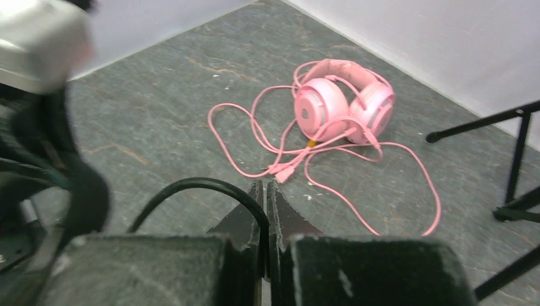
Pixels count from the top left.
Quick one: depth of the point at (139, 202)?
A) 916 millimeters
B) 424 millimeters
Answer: B
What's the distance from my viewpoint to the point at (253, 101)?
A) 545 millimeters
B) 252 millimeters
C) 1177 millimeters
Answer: A
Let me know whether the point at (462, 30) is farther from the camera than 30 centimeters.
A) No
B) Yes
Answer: B
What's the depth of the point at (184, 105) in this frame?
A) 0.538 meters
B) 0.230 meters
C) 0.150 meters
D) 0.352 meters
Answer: A
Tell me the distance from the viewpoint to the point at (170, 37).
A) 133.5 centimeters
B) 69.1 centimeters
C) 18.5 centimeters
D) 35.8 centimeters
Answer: B
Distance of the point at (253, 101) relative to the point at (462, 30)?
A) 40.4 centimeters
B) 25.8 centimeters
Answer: A
